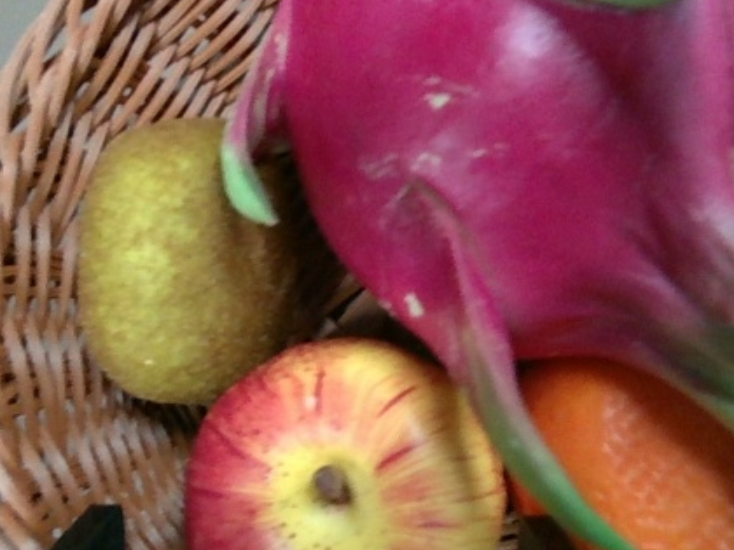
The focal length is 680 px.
**Where in the image can you see a large pink dragon fruit?**
502,165

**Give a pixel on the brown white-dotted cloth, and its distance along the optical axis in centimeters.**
Not in view

**Locate a brownish-green kiwi and estimate the distance from the camera (centimeters).**
179,288, 14.7 centimetres

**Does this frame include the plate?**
No

**Give a pixel on an apple, and its distance along the optical axis in centimeters.**
341,505, 14.1 centimetres

**Is the point at 60,294 less than 10 centimetres from the camera?**
No

**Need depth of the point at 156,294 from the camera. Report lengths in centimeters.**
14.6

